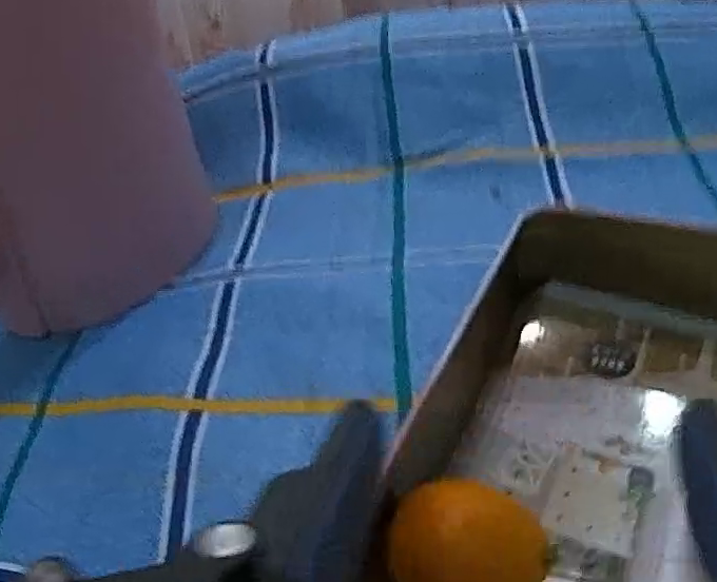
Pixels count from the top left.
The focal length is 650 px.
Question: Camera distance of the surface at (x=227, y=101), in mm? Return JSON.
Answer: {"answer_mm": 378}

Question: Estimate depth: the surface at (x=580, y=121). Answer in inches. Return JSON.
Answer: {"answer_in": 12.8}

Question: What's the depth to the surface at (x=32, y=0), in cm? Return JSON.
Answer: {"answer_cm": 21.6}

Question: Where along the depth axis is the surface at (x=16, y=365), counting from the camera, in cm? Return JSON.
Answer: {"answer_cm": 27.1}

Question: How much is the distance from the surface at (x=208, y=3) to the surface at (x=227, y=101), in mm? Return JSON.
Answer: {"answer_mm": 730}

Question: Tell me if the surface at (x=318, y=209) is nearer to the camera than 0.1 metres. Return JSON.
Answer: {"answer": false}

